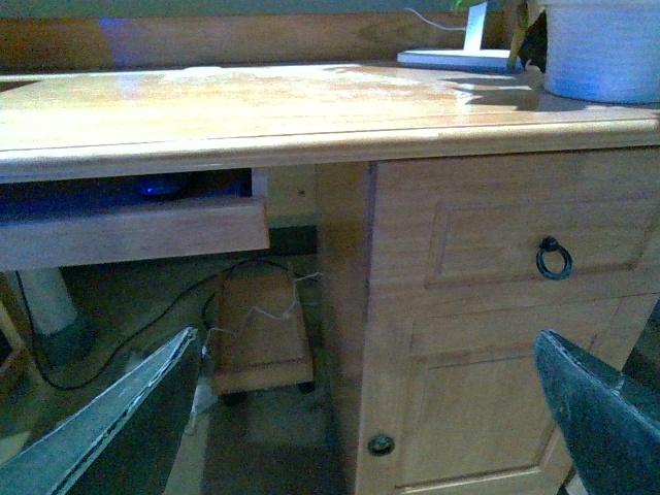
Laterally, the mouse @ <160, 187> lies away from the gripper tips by 15.9 cm left.
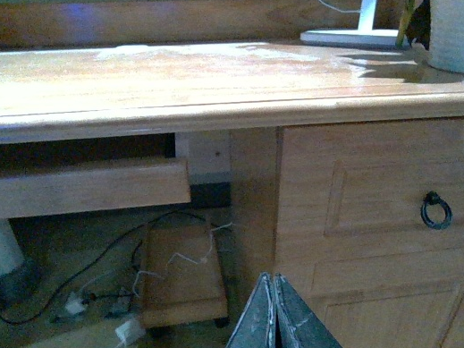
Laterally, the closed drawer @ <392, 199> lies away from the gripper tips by 17.6 cm right.
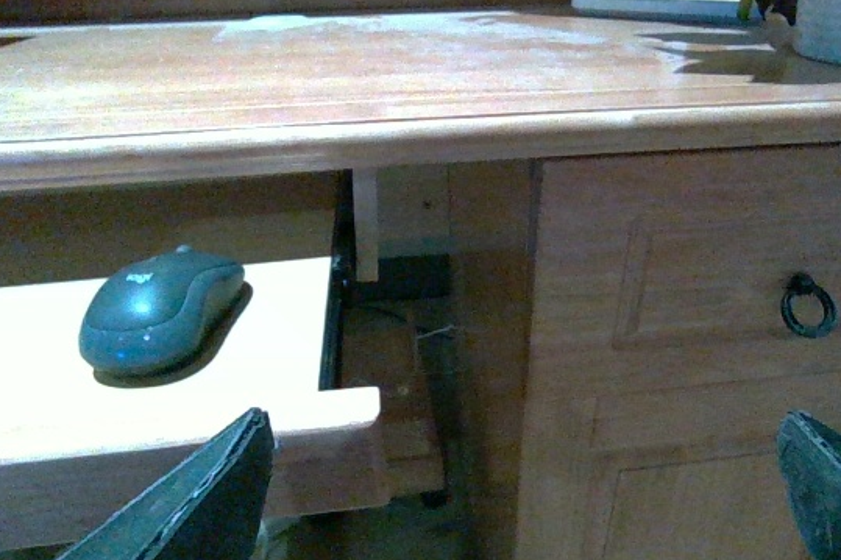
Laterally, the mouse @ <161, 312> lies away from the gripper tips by 14.3 cm left.
